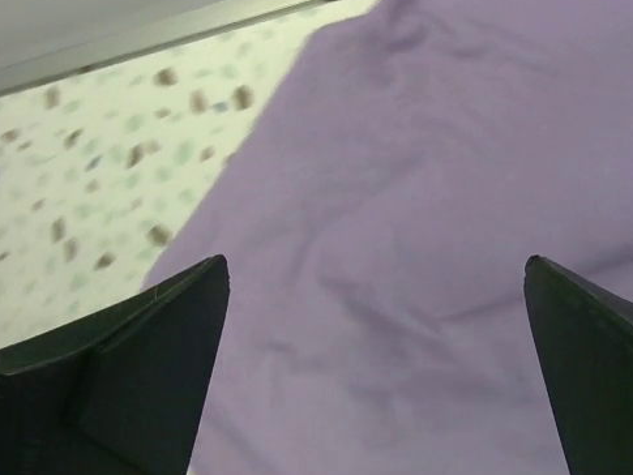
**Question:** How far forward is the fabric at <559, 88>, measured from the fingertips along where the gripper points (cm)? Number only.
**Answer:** 17.2

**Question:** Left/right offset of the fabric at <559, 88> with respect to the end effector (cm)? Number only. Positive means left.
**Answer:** -11.0

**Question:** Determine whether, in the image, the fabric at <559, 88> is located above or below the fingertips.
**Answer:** above

